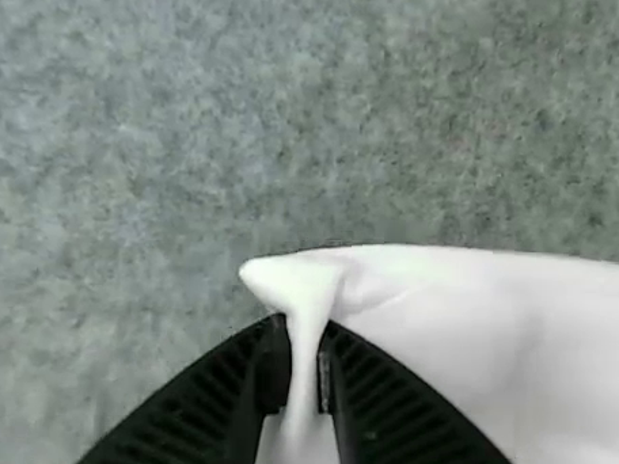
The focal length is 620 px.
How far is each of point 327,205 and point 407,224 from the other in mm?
17

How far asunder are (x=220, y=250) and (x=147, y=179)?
2.0cm

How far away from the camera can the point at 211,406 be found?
0.328 ft

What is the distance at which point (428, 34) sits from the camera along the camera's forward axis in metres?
0.121

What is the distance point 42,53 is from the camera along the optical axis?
0.376ft

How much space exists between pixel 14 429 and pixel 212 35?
0.087m

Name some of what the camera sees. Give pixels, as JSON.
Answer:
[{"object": "white shirt", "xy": [558, 364]}]

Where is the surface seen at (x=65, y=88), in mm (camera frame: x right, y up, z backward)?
(-45, 27, -116)

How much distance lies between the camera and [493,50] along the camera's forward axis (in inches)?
4.83

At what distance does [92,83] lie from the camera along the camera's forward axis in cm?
11.6

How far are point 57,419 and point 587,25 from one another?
0.435 ft

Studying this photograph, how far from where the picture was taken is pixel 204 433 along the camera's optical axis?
94mm

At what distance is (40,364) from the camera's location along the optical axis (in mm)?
124

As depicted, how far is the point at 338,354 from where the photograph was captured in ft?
0.390

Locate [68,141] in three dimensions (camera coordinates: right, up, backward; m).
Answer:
(-0.045, 0.017, -0.118)
